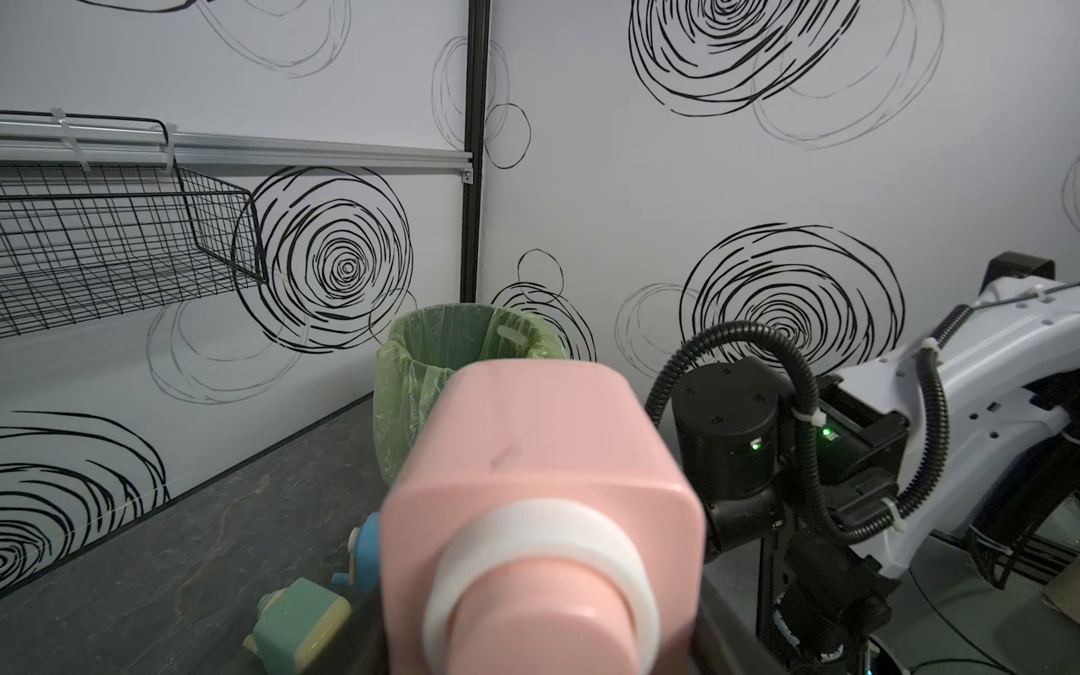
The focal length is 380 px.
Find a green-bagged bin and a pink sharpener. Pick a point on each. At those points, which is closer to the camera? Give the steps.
Green-bagged bin: at (440, 338), depth: about 56.4 cm
Pink sharpener: at (541, 538), depth: about 5.7 cm
Compare the depths: 5.7 < 56.4
Answer: pink sharpener
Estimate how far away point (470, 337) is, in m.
0.582
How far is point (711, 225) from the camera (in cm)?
64.8
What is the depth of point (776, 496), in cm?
24.0
